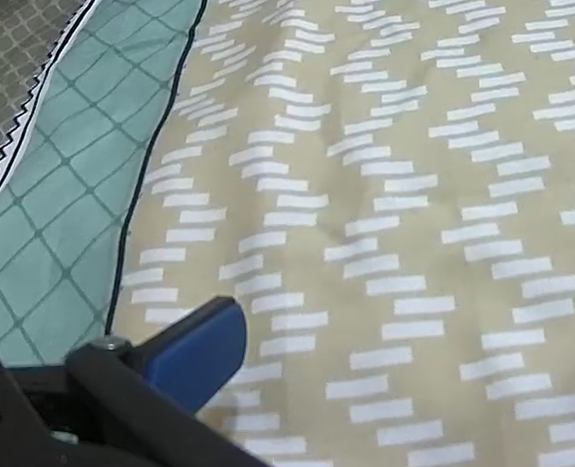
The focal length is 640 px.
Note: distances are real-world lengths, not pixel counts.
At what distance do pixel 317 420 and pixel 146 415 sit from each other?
7.8cm

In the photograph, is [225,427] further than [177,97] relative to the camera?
No

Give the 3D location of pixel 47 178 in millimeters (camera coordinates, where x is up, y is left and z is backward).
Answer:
(19, 97, -242)

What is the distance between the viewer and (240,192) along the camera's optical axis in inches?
7.79

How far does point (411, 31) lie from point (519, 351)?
5.28 inches

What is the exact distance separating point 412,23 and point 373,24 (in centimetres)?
1.6

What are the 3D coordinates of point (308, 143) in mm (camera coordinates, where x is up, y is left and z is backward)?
(29, -7, -205)

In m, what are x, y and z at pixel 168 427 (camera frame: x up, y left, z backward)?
(-0.025, 0.016, -0.079)

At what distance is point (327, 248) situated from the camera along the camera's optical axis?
17.8 cm

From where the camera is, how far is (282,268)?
17.9 centimetres

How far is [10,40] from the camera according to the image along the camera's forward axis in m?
0.336

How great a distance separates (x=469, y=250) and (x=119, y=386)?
0.107 meters

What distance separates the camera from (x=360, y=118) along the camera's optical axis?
0.206m

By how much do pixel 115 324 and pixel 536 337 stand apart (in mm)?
120

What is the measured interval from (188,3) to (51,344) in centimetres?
17.3

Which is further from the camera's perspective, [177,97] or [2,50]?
[2,50]

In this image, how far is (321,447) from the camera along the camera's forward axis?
148 millimetres

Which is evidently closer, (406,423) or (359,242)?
(406,423)

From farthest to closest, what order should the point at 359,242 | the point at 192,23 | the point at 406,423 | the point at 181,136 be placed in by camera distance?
the point at 192,23 → the point at 181,136 → the point at 359,242 → the point at 406,423

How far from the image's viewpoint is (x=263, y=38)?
24.4 cm

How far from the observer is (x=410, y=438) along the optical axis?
14.2 centimetres

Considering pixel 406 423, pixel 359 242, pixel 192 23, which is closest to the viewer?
pixel 406 423

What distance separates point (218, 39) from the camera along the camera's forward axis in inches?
10.29
